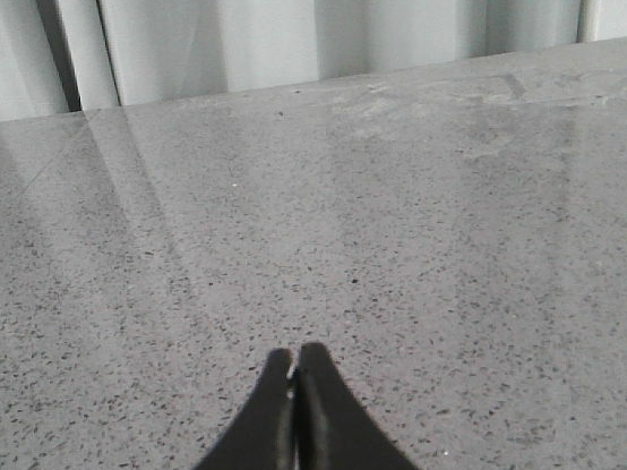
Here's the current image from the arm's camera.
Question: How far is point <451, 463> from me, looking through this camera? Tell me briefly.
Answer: The camera is 7.1 in from point <451, 463>.

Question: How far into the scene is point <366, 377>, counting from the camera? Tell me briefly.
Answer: 8.6 in from the camera.

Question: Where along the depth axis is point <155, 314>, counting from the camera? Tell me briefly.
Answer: Somewhere near 10.6 in.

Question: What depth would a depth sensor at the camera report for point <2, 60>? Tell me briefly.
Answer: I'd estimate 23.6 in.

